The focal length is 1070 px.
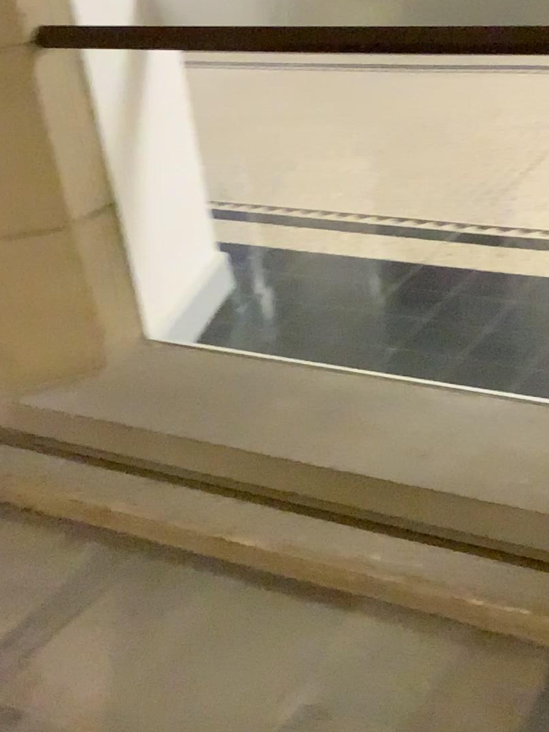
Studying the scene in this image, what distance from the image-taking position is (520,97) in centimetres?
488

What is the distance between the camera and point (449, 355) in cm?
289

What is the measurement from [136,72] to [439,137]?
214 cm

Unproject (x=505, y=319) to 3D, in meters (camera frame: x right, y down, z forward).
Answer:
(0.66, -0.13, 3.06)

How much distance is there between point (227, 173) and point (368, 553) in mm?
2893

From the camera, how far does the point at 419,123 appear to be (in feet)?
15.8

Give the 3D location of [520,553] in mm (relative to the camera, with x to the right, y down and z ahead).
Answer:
(497, 377, 2127)

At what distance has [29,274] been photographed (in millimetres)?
2694

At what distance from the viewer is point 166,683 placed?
1.94 meters

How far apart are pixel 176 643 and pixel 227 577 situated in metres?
0.21

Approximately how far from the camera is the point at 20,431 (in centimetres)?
282

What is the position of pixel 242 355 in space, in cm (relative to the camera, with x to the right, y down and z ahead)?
(-8, -3, 282)

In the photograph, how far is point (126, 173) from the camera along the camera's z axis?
2789 mm

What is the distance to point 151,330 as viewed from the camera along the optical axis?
298 centimetres

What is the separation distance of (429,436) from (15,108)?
1185 millimetres

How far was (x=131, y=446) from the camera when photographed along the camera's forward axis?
263cm
